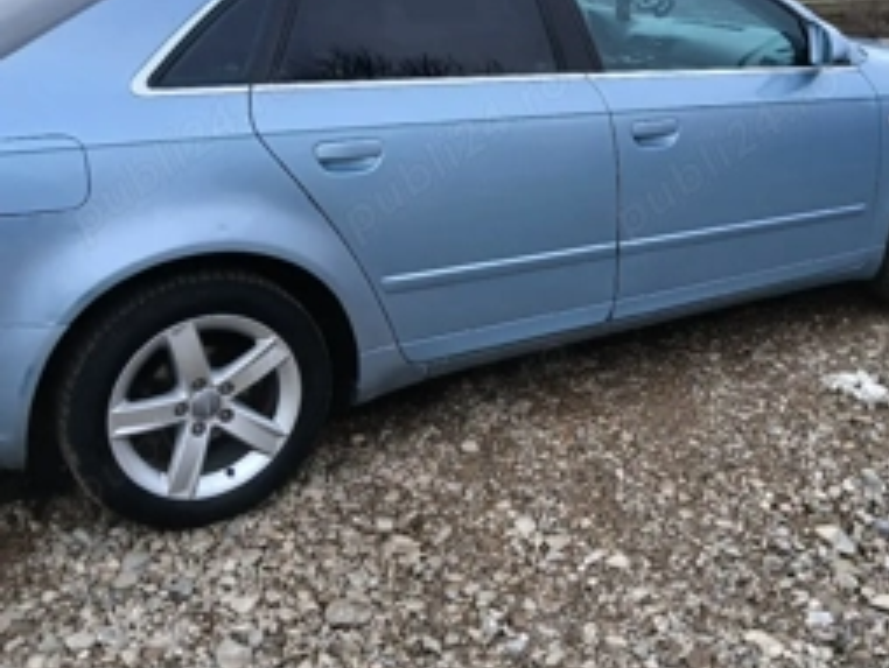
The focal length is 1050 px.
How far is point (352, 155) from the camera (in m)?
2.40
